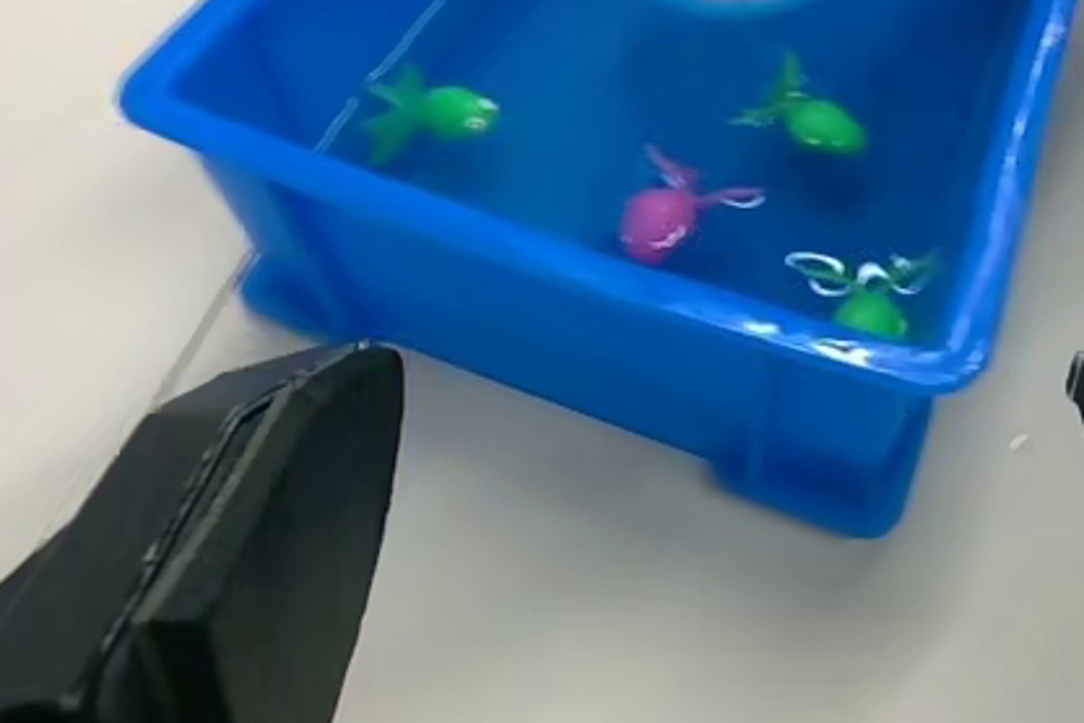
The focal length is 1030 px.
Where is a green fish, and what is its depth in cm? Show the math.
Location: (422, 110)
Edge pixels: (366, 123), (473, 91)
Size in the image = sqrt((473 - 366)**2 + (123 - 91)**2) = 112 px
Real size ~ 2.9 cm
Distance = focal length * real size / size in the image = 1030 * 2.9 / 112 = 26.7 cm
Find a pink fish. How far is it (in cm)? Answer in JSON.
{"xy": [658, 219], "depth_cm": 24.4}
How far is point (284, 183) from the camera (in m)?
0.196
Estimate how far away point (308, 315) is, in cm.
24.3
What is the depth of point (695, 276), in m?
0.245
